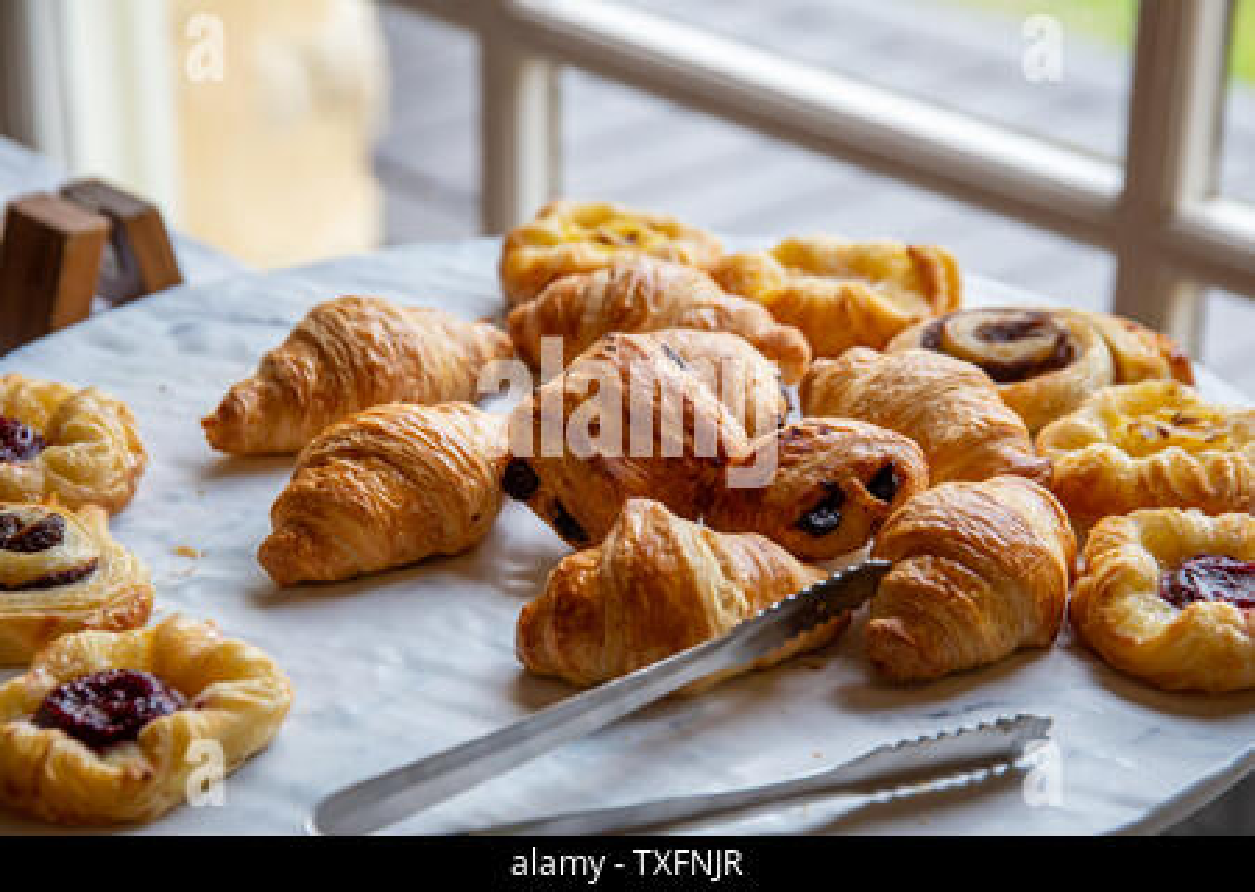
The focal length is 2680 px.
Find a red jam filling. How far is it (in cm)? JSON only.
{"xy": [107, 706], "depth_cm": 72.7}
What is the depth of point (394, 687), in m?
0.77
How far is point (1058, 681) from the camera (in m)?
0.78
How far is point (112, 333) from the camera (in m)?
0.98
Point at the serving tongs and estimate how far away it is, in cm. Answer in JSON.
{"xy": [589, 712], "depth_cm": 72.4}
